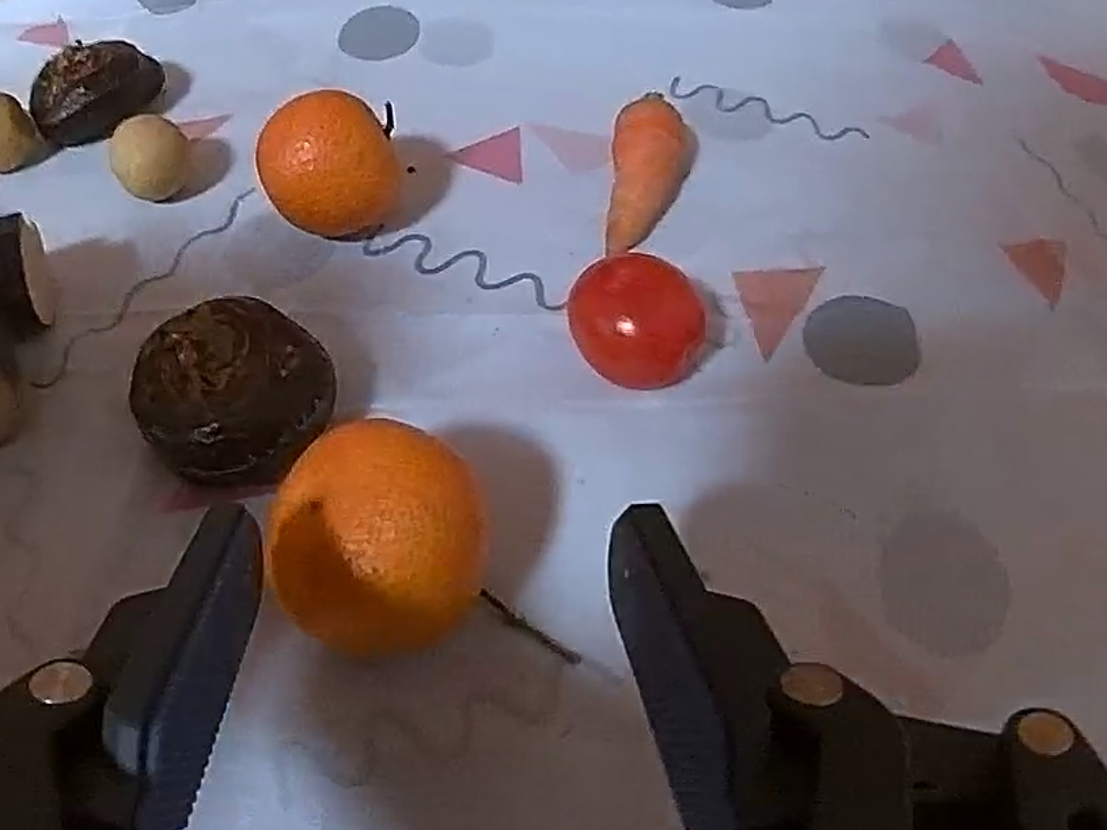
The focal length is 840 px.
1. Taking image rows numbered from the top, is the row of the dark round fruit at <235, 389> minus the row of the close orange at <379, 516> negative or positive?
negative
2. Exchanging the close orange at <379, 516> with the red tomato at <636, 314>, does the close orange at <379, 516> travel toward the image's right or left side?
right
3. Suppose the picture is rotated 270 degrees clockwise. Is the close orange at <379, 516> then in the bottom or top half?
bottom
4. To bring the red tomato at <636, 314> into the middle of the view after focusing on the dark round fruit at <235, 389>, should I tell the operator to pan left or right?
right
